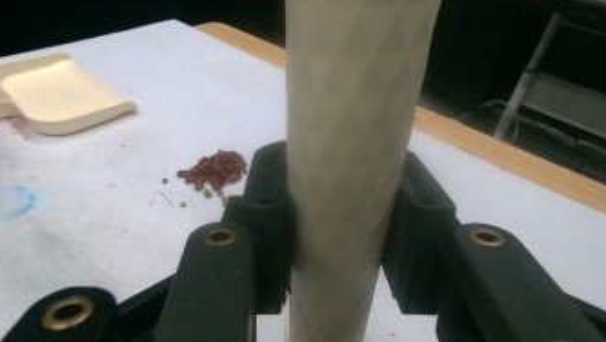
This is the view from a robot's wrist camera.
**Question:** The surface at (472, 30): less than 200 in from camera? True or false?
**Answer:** True

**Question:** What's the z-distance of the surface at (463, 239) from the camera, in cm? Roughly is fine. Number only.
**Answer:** 7

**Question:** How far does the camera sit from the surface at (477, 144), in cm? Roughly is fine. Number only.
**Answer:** 51

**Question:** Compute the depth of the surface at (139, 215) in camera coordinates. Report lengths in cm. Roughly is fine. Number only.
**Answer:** 33

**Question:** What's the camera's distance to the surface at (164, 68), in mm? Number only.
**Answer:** 545

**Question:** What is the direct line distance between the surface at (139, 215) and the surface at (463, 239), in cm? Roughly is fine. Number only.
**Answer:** 31

